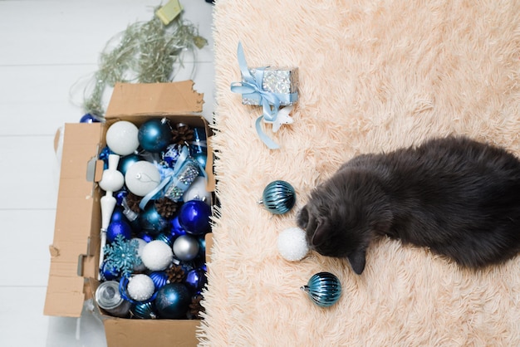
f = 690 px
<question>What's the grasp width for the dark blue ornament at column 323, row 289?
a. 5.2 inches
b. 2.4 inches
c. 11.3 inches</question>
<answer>b</answer>
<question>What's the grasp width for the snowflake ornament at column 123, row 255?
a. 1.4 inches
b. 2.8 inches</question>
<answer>b</answer>
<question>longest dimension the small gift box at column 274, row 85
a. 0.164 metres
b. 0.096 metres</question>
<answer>b</answer>
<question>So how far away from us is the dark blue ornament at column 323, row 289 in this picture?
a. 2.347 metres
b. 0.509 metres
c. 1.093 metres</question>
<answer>c</answer>
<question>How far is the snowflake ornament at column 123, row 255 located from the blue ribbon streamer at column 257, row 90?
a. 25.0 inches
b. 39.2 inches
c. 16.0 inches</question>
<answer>c</answer>
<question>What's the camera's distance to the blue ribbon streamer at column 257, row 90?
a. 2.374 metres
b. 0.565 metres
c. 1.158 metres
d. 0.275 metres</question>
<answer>c</answer>
